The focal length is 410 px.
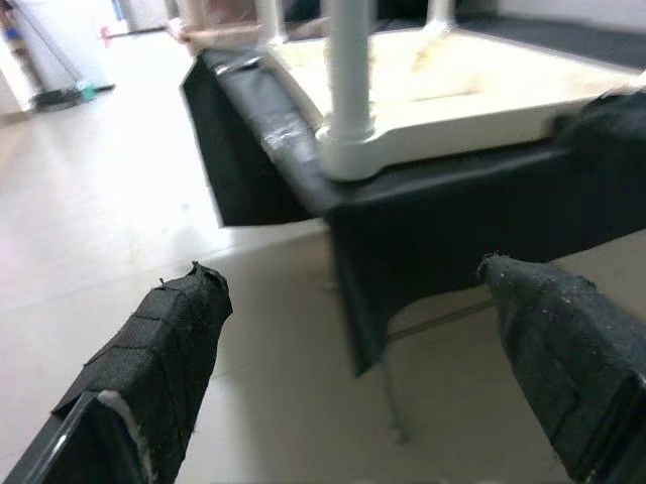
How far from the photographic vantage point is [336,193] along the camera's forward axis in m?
0.346

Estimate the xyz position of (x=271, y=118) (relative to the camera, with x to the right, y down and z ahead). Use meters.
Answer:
(-0.070, -0.157, 0.517)

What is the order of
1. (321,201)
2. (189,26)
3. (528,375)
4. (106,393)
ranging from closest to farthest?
(106,393)
(528,375)
(321,201)
(189,26)

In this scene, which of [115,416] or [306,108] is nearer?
[115,416]

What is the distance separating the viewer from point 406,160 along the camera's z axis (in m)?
0.379

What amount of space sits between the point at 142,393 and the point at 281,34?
0.746 meters

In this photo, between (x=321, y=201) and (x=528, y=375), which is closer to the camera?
(x=528, y=375)

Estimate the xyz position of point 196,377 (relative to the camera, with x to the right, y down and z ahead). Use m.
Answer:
(-0.026, 0.027, 0.082)

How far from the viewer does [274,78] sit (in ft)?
2.207

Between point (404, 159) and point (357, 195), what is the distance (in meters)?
0.070

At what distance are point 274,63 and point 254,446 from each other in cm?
76.6

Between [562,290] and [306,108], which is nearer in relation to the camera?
[562,290]

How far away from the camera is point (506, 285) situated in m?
0.094

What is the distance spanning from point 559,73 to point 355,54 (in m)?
0.338

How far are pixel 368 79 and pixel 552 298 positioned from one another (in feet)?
0.927

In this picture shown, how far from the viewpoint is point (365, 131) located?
0.341m

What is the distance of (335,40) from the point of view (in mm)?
304

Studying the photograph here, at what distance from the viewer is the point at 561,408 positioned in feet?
0.242

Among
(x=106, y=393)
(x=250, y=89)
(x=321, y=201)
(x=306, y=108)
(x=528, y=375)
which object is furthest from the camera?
(x=250, y=89)

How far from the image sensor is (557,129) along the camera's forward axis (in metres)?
0.393

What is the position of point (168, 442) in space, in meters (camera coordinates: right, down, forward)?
(-0.029, 0.037, 0.074)

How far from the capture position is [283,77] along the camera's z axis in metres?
0.639
